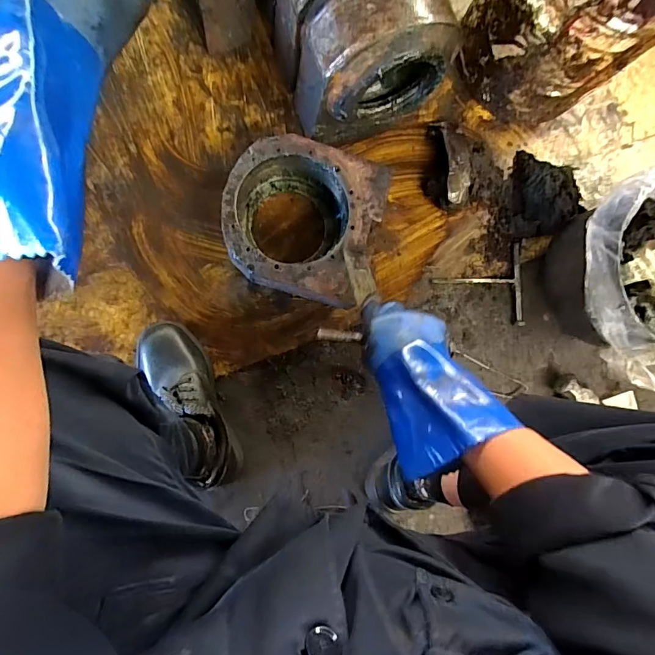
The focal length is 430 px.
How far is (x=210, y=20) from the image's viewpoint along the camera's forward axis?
0.654 metres

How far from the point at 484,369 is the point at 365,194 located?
14.75 inches

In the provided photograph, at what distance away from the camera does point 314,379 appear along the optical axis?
72.3cm

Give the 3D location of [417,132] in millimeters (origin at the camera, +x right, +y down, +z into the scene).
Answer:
(164, -355, 779)

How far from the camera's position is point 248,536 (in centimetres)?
35.2

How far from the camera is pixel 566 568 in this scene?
28.1cm

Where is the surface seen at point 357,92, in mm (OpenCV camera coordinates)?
(41, -325, 593)

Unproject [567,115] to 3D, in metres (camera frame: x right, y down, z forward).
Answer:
(0.464, -0.410, 0.830)

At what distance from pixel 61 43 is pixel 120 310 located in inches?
21.69

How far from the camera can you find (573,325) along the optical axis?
80.9 centimetres

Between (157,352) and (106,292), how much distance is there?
0.138 meters

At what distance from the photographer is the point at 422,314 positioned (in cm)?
43.7

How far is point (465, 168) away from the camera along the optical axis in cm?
72.1

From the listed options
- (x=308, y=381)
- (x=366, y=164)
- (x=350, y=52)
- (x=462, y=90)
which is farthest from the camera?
(x=462, y=90)

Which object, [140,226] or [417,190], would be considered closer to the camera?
[140,226]

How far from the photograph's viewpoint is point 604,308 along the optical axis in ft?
2.162

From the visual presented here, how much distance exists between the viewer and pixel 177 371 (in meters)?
0.634

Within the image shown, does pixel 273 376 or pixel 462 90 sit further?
pixel 462 90

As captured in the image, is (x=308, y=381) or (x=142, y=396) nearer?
(x=142, y=396)

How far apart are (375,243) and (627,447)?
1.586 ft

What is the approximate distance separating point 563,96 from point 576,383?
0.493 metres

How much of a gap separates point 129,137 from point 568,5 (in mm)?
666

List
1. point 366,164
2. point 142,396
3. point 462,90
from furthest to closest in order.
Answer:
point 462,90, point 366,164, point 142,396
